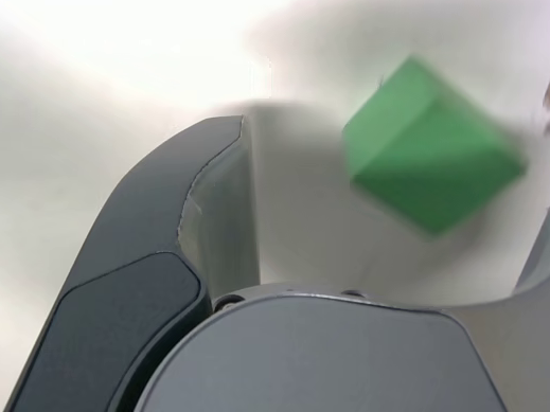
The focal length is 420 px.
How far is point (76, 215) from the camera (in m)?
0.22
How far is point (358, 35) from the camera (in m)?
0.15
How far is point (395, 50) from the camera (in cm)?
15.0
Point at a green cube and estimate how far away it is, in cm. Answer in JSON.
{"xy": [425, 151], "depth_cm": 12.9}
